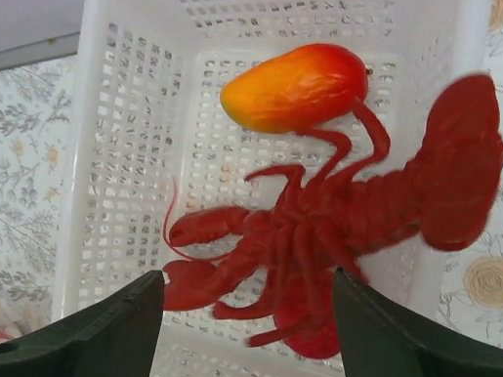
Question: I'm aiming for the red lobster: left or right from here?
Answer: Right for the red lobster.

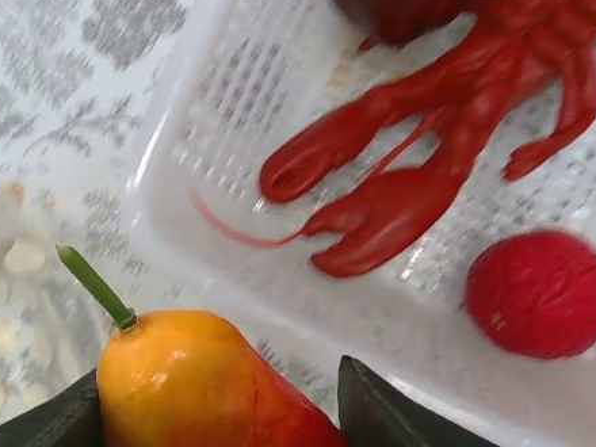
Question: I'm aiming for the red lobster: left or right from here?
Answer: Right for the red lobster.

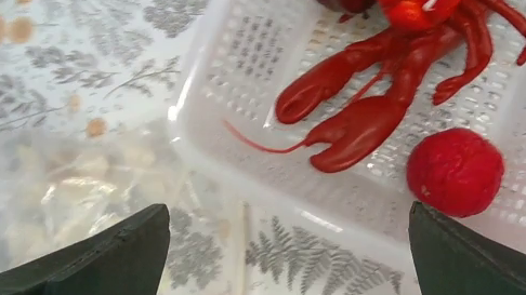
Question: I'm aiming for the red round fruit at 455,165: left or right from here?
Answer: Right for the red round fruit at 455,165.

